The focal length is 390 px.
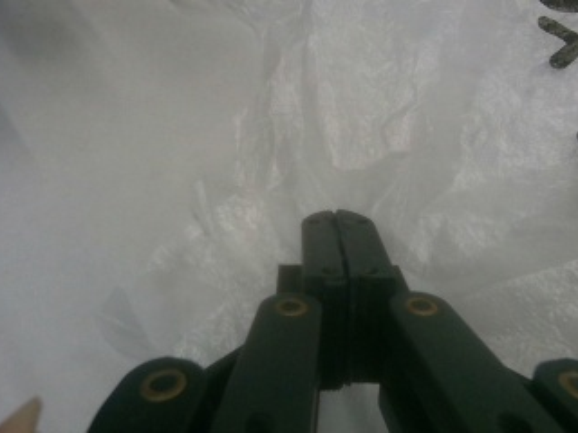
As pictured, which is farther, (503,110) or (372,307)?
(503,110)

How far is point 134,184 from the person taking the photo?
0.13 meters

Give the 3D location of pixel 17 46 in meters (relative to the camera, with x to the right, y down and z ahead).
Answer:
(-0.112, -0.070, 0.164)

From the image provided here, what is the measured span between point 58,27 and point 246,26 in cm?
8.0

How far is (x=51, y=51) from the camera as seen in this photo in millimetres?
161

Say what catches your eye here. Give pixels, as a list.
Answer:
- crinkled film (351, 109)

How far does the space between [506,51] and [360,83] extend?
5.7 centimetres

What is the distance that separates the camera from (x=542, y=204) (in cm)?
12.4

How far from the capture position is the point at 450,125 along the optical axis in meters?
0.12

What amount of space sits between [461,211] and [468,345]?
0.185 feet

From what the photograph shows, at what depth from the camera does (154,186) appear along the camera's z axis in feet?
0.44

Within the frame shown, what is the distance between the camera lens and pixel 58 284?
12.3 cm

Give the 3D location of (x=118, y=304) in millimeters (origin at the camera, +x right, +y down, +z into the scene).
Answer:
(-52, 27, 120)

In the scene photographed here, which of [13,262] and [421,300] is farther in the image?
[13,262]

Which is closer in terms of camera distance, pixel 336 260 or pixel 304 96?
pixel 336 260

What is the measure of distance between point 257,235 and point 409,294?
50 mm

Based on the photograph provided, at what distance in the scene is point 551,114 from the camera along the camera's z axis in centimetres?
13.2

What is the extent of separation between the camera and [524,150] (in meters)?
0.13
